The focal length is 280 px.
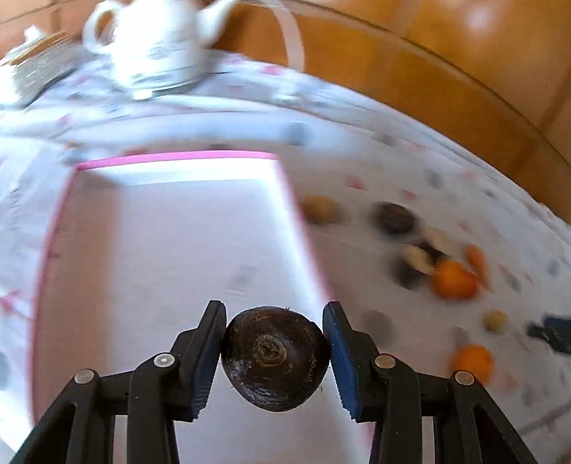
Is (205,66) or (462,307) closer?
(462,307)

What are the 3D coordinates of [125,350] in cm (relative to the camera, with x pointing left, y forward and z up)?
(10.0, 14.1, -7.5)

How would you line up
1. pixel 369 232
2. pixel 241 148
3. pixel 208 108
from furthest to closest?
1. pixel 208 108
2. pixel 241 148
3. pixel 369 232

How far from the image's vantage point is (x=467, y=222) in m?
0.344

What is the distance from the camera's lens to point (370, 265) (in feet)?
0.780

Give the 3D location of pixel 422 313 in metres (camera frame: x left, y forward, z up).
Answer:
(-0.125, 0.221, -0.073)

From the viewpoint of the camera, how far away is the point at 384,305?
21.5 cm

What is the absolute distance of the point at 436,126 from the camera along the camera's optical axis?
0.451m

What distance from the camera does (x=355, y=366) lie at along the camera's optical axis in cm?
7.2

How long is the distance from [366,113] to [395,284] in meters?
0.319

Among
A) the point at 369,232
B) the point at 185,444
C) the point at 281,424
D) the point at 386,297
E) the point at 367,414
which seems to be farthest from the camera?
the point at 369,232

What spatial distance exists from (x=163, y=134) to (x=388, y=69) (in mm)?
385

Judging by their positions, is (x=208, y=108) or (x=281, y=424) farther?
(x=208, y=108)

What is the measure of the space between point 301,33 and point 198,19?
0.179 metres

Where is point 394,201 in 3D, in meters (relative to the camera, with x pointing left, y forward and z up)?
(-0.131, 0.313, 0.036)

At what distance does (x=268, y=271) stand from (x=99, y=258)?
131 mm

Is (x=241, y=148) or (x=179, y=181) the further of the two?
(x=241, y=148)

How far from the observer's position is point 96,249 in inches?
6.92

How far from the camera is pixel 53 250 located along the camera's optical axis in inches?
5.70

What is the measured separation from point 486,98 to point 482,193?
0.194 meters

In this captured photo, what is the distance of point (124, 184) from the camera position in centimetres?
22.0

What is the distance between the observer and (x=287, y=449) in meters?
0.128

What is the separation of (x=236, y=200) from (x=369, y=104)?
0.336 meters
